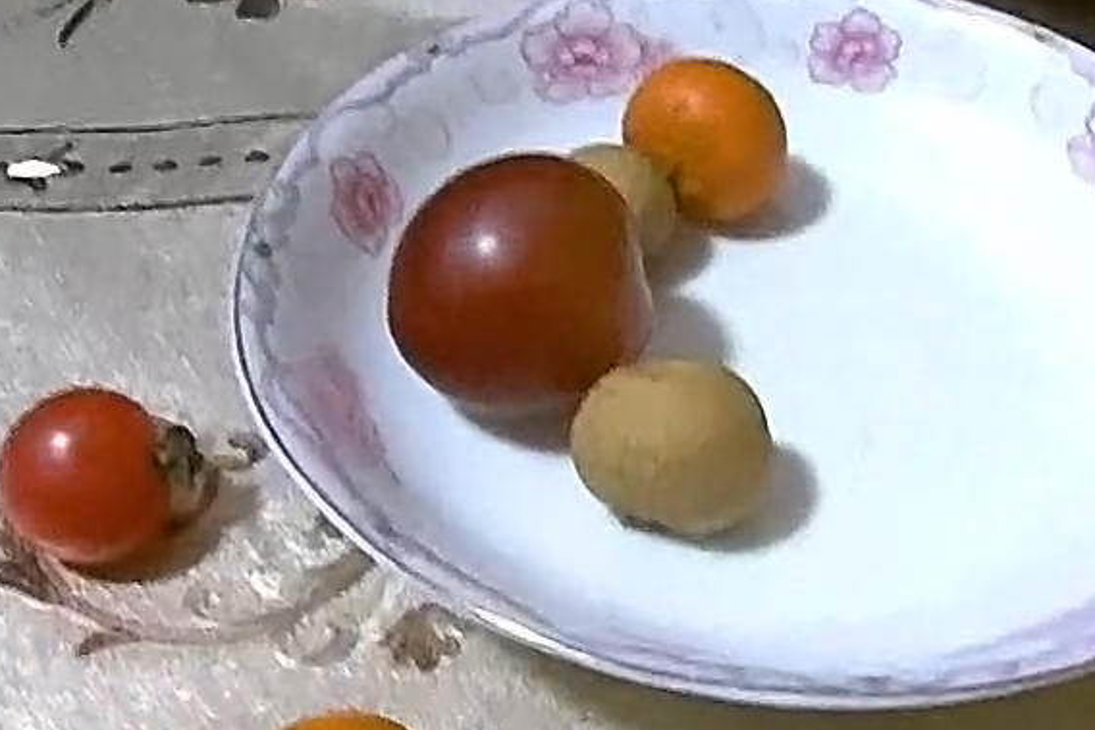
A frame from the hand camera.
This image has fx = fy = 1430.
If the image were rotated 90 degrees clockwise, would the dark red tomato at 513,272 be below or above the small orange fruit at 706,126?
above
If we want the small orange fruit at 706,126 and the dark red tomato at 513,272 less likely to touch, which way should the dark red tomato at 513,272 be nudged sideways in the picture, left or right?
left
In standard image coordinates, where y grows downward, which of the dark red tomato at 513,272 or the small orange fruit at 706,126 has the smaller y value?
the small orange fruit
